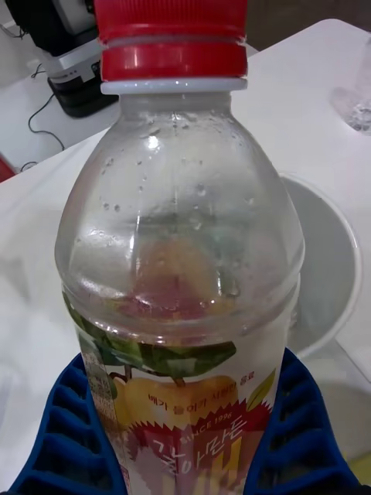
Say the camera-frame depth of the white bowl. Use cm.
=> 29.8 centimeters
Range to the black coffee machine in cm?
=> 187.1 centimeters
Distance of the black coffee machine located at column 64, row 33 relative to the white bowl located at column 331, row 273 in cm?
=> 226.5 centimeters
